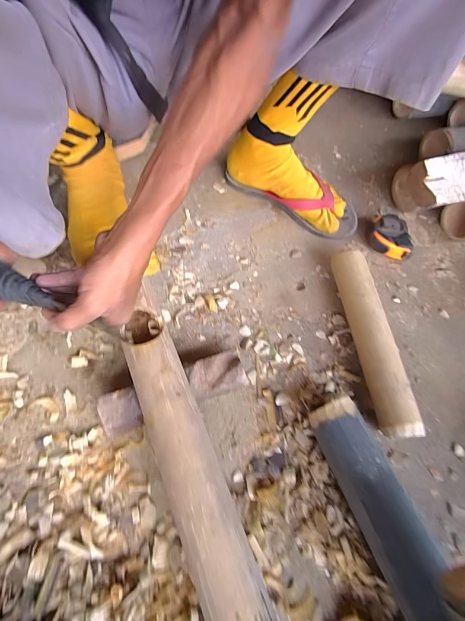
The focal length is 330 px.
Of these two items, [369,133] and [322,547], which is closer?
[322,547]

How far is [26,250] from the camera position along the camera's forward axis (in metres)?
0.24

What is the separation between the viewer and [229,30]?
272 mm

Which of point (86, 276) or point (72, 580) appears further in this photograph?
point (72, 580)

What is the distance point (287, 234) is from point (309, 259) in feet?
0.19

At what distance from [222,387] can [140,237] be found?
19.3 cm

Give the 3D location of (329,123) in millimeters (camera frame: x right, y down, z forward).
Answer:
(197, -380, 672)

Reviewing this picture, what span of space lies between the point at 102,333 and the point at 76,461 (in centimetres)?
15.0

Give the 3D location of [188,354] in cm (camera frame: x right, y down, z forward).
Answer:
(-5.6, 5.6, 43.3)

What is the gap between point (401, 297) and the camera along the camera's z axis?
0.49 metres

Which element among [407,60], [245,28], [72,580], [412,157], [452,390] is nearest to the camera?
[245,28]

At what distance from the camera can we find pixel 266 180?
0.53m

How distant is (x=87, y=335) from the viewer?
1.416 ft

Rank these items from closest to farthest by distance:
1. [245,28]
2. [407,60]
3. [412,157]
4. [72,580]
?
[245,28] → [72,580] → [407,60] → [412,157]

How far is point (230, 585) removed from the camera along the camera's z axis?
10.32 inches

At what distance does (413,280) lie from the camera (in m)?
0.51

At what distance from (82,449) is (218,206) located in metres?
0.39

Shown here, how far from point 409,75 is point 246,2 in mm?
216

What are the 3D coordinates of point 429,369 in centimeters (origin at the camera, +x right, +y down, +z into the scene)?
(25.9, 7.7, 44.0)

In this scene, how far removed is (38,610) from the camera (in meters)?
0.30

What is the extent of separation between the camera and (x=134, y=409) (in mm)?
356

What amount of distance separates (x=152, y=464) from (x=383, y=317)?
1.076ft

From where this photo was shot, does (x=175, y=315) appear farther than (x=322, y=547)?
Yes
